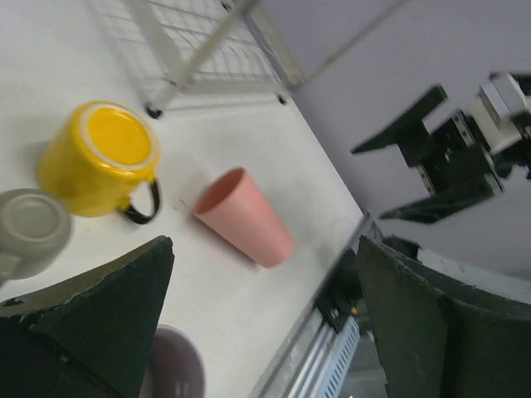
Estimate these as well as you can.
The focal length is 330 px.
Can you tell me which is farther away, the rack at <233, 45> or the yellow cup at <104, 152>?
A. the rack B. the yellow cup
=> A
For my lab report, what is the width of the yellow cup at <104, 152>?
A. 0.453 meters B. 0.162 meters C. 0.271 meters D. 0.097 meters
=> D
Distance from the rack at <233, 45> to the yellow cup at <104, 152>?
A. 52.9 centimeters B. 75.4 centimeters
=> A
